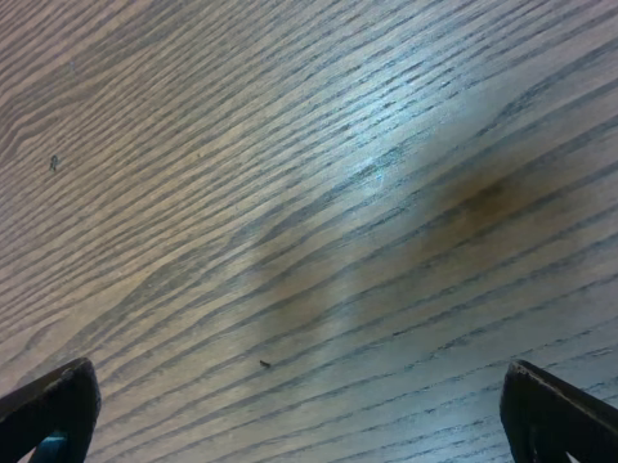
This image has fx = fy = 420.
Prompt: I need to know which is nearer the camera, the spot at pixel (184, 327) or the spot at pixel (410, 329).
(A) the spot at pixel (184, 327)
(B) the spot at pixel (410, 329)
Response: (B)

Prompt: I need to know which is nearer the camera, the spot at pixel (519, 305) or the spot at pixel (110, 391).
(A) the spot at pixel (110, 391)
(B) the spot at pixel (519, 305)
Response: (B)

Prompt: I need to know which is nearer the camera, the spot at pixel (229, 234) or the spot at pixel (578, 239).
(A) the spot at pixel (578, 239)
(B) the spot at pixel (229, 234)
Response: (A)

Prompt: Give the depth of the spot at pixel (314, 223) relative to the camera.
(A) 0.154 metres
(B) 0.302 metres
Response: (A)

